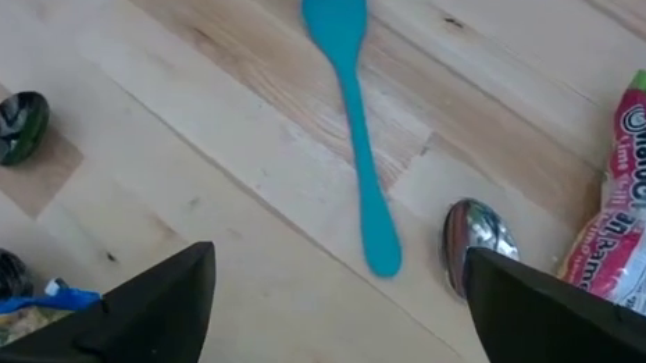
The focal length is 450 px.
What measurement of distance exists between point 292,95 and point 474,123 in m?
0.10

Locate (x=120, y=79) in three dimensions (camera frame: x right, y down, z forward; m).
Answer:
(-0.119, -0.059, 0.259)

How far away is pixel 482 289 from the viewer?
97 millimetres

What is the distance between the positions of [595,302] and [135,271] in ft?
0.73

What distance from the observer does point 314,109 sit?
0.26 m

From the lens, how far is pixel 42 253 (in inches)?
9.52

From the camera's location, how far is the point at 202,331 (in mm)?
95

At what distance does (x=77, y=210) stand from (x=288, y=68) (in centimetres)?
14.4

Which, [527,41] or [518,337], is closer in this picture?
[518,337]

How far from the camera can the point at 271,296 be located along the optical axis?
9.36 inches

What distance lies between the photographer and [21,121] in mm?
230

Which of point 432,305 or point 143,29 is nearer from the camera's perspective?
point 432,305

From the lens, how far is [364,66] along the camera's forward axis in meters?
0.26

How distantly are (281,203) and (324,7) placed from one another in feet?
0.37

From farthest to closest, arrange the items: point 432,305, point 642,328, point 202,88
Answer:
point 202,88
point 432,305
point 642,328

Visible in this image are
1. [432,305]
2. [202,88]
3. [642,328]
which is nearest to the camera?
[642,328]

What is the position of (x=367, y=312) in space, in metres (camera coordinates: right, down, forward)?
(0.023, 0.068, 0.236)

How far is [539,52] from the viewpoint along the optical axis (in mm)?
259

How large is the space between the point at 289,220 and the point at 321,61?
0.09 m

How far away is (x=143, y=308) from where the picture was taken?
0.07 metres

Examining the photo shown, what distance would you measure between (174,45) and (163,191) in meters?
0.09

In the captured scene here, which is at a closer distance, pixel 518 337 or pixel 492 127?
pixel 518 337

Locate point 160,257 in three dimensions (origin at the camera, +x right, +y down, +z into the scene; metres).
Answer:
(-0.089, 0.042, 0.242)
